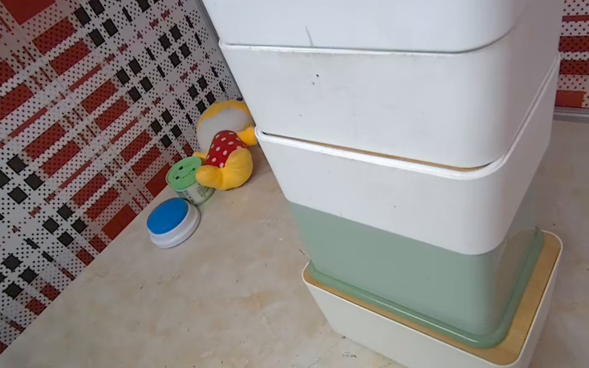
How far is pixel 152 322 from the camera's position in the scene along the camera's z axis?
1.885 feet

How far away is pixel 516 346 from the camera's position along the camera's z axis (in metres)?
0.284

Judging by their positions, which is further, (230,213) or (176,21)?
(176,21)

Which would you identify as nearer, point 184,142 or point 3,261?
point 3,261

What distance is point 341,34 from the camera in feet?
0.670

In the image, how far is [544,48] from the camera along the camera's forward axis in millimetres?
212

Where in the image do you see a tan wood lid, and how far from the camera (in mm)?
(505, 353), 283 mm

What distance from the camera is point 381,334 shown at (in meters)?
0.372

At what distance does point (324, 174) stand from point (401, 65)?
100 mm

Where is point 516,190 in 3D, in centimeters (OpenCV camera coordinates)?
(13.1, 0.4, 23.4)

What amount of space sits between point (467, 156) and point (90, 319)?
618 millimetres

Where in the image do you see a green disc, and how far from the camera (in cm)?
(185, 174), 72.6 cm

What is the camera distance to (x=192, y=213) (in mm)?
692

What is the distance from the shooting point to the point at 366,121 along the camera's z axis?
230 mm

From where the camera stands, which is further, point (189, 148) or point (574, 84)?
point (189, 148)

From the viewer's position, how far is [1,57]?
2.169 feet

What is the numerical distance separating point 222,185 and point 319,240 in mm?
392

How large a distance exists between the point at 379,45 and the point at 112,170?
0.719 meters

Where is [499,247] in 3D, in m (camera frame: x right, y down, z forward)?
(0.127, 0.037, 0.242)
